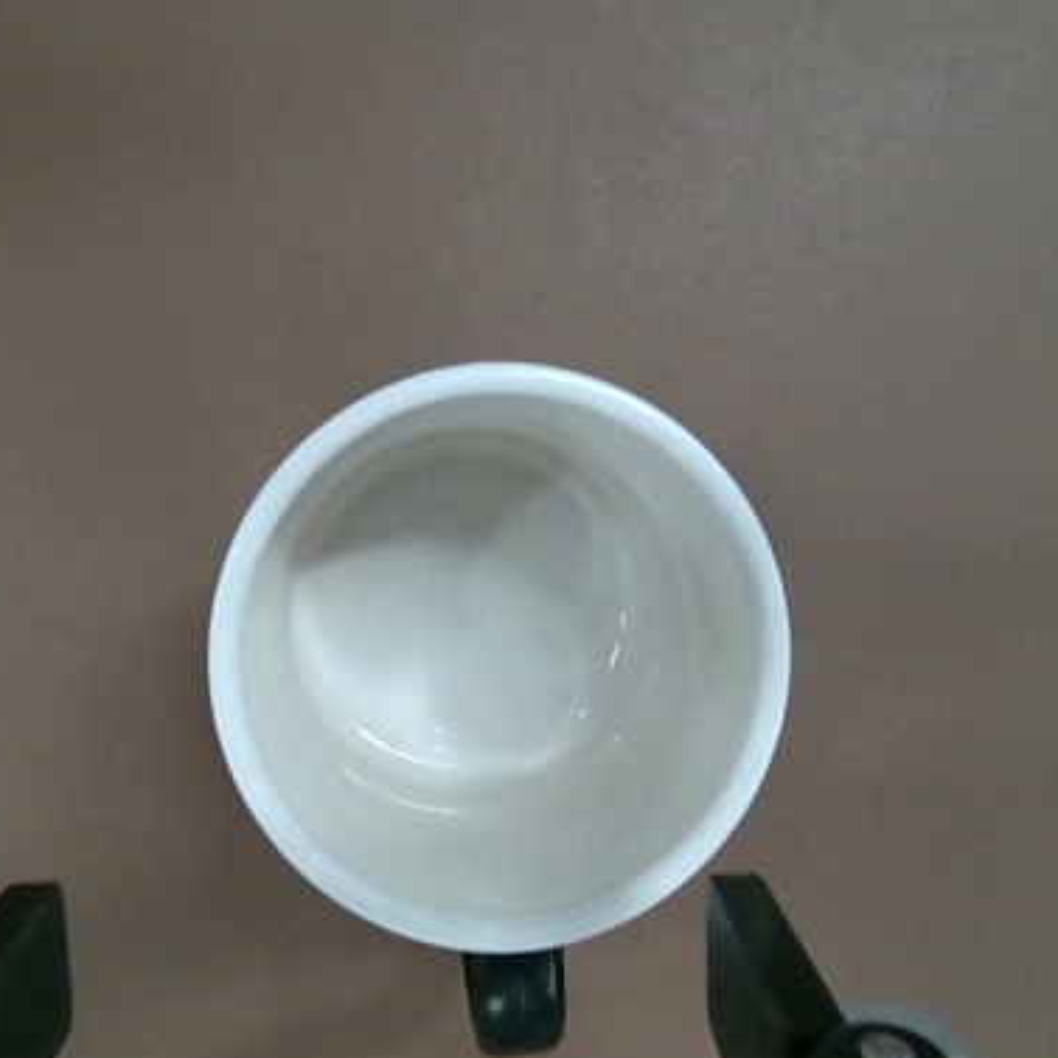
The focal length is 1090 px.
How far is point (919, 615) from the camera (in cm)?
25.6
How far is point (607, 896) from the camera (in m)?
0.169
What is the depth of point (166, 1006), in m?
0.248
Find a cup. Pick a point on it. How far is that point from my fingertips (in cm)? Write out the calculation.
Where the fingertips would meet: pixel (393, 893), depth ≈ 16.4 cm
Cup: pixel (498, 627), depth ≈ 24.7 cm
Forward = object depth - fingertip depth = 24.7 - 16.4 = 8.3 cm
Right of the fingertips ≈ 1.8 cm
Down from the fingertips ≈ -3.1 cm
Total distance = sqrt(forward^2 + right^2 + down^2) = sqrt(8.3^2 + 1.8^2 + (-3.1)^2) = 9.0 cm
